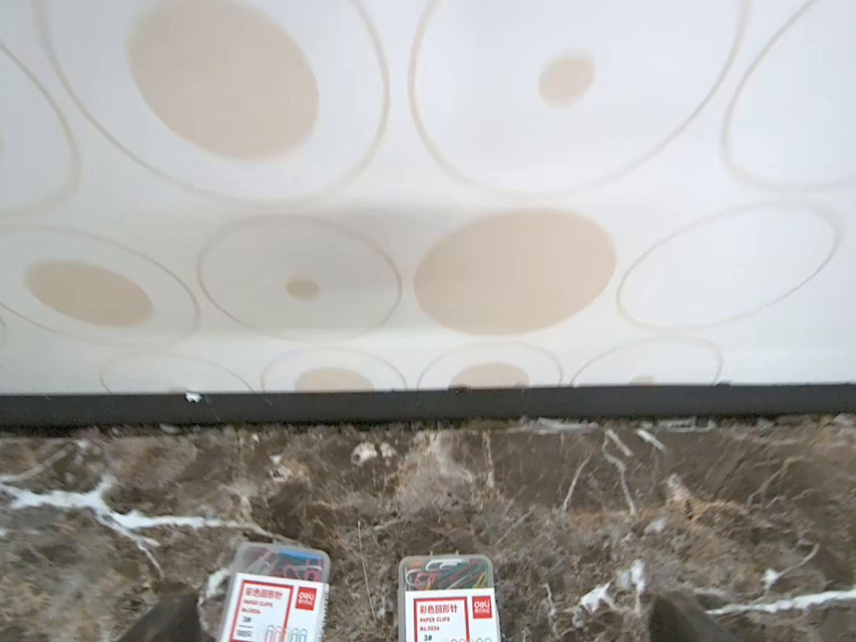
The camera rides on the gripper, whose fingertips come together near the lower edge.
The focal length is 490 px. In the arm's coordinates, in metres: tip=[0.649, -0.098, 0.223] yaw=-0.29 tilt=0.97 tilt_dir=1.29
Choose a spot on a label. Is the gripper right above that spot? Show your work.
Label: at (450, 617)
Going straight down, the gripper lands at: (423, 626)
Gap right in the image ≈ 0.013 m
Gap up in the image ≈ 0.004 m
Image right, in the arm's axes = (cos(yaw), sin(yaw)) = (cos(-0.29), sin(-0.29)) = (0.958, -0.286)
Image up, in the arm's axes = (-sin(yaw), cos(yaw)) = (0.286, 0.958)
Move = gap right × image right + gap up × image up = 0.013 × (0.958, -0.286) + 0.004 × (0.286, 0.958) = (0.014, 0.000) m
Goal = tip + move = (0.649, -0.098) + (0.014, 0.000) = (0.663, -0.098) m
Length of the move = √(0.014² + 0.000²) = 0.014 m
Lined up (within 0.02 m)? 0.014 < 0.02, so yes
